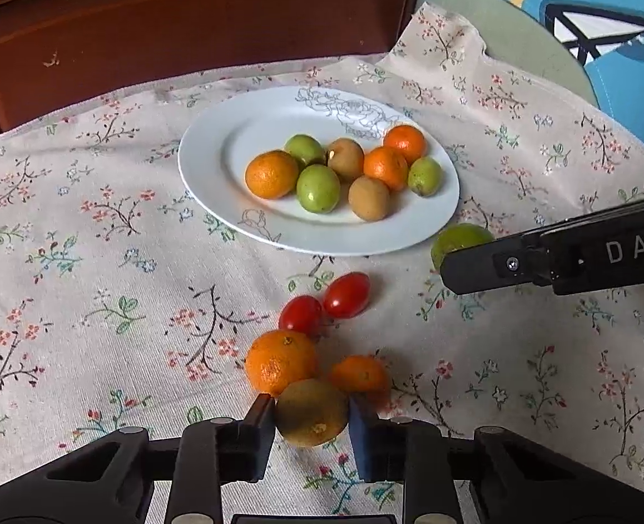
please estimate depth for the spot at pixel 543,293 24.9cm
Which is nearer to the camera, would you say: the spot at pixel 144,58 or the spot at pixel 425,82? the spot at pixel 144,58
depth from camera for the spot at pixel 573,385 20.5cm
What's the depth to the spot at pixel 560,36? 28.7cm
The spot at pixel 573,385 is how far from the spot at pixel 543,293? 6.7cm
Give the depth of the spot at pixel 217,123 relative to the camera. 31.0cm
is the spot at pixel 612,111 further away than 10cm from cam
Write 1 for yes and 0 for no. 1
